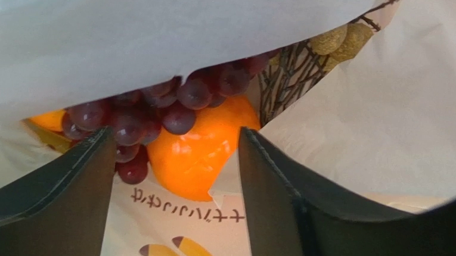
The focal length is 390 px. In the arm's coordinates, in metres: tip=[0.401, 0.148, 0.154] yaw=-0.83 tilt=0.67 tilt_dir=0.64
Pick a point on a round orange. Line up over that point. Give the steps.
Round orange: at (190, 155)
Where the gripper would land: (168, 101)
Error right in the image ≈ 0.013 m
Error up in the image ≈ -0.039 m
Image right, in the arm's axes = (cos(yaw), sin(yaw)) = (cos(-0.83), sin(-0.83)) = (0.675, -0.738)
Image up, in the arm's axes = (-sin(yaw), cos(yaw)) = (0.738, 0.675)
Move = error right × image right + error up × image up = 0.013 × (0.675, -0.738) + (-0.039) × (0.738, 0.675) = (-0.020, -0.036) m
Target = tip + move = (0.401, 0.148) + (-0.020, -0.036) = (0.381, 0.112) m
Distance to move = √((-0.020)² + (-0.036)²) = 0.041 m
Lined up already (within 0.02 m)? 0.041 ≥ 0.02, so no
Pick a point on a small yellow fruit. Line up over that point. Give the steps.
Small yellow fruit: at (325, 46)
Where the gripper would land: (168, 101)
Error right in the image ≈ 0.096 m
Error up in the image ≈ 0.023 m
Image right, in the arm's axes = (cos(yaw), sin(yaw)) = (cos(-0.83), sin(-0.83)) = (0.675, -0.738)
Image up, in the arm's axes = (-sin(yaw), cos(yaw)) = (0.738, 0.675)
Move = error right × image right + error up × image up = 0.096 × (0.675, -0.738) + 0.023 × (0.738, 0.675) = (0.082, -0.055) m
Target = tip + move = (0.401, 0.148) + (0.082, -0.055) = (0.483, 0.093) m
Distance to move = √(0.082² + (-0.055)²) = 0.099 m
Lined up already (within 0.02 m)? 0.099 ≥ 0.02, so no
